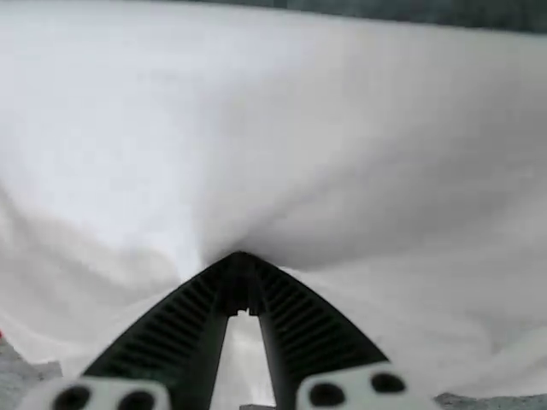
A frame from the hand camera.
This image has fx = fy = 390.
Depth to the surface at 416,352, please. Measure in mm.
It's about 151 mm away.
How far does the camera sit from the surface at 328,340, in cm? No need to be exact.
Somewhere near 9 cm.
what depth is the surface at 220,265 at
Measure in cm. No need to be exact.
About 12 cm from the camera.
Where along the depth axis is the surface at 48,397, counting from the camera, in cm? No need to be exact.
Somewhere near 7 cm.
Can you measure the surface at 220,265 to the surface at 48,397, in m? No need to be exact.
Roughly 0.06 m.
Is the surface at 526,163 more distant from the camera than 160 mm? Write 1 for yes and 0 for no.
0
